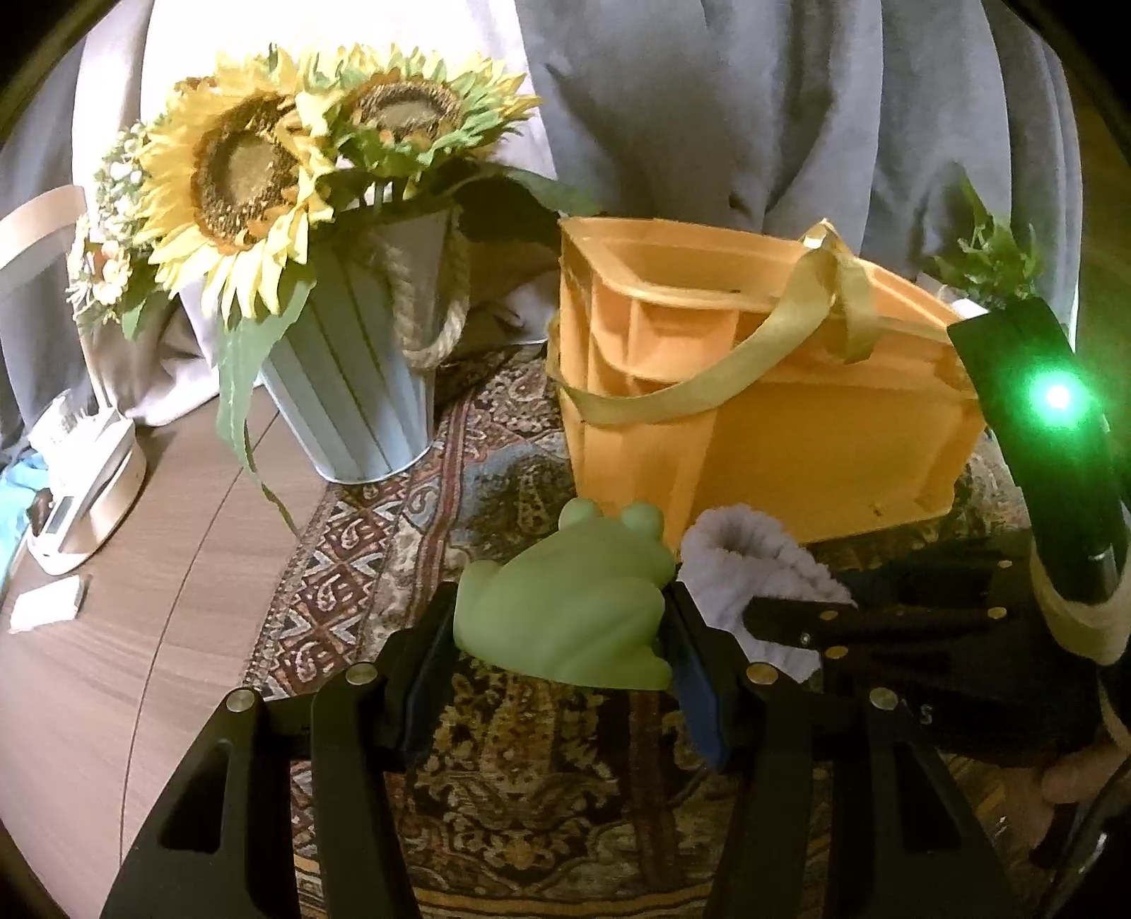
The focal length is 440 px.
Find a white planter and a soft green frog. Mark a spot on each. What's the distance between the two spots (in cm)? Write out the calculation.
White planter: pixel (339, 377), depth ≈ 20.6 cm
Soft green frog: pixel (575, 611), depth ≈ 8.7 cm
Gap across the image ≈ 14.6 cm
Depth gap = 20.6 − 8.7 = 11.9 cm
Distance = √(gap across the image² + depth gap²) = √(14.6² + 11.9²) = 18.8 cm
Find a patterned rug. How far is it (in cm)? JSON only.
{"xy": [551, 799], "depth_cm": 13.5}
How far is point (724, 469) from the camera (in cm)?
19.3
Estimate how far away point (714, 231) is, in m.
0.268
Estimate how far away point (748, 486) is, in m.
0.205
